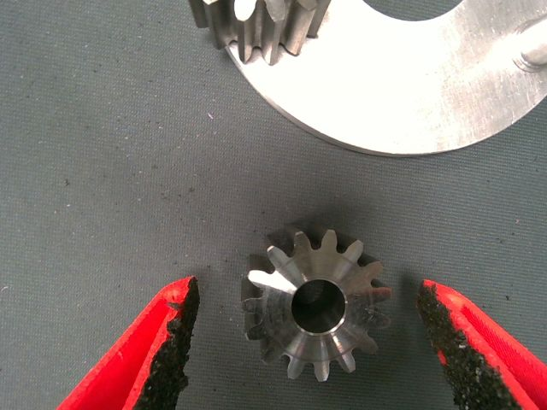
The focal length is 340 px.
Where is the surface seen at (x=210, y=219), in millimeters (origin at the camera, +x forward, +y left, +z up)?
(113, 23, -3)

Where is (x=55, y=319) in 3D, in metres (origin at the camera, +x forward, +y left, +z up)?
(0.110, 0.075, -0.037)

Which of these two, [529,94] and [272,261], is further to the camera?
[529,94]

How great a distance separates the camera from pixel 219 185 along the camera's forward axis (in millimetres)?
113

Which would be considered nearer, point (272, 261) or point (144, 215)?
point (272, 261)

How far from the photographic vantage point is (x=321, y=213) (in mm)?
117

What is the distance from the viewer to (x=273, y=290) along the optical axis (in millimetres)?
92

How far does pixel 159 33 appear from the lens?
0.357ft

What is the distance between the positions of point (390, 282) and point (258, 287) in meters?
0.053

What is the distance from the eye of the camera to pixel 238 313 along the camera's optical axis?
0.115 metres

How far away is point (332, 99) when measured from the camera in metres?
0.108

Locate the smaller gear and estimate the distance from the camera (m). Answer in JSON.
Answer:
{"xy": [314, 301], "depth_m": 0.109}

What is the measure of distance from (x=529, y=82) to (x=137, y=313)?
0.156 m

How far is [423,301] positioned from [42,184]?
0.128 m

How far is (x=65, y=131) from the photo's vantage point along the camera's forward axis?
0.108 metres

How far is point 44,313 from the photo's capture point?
4.32 inches

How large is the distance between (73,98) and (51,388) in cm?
9.7

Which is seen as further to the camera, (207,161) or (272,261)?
(207,161)
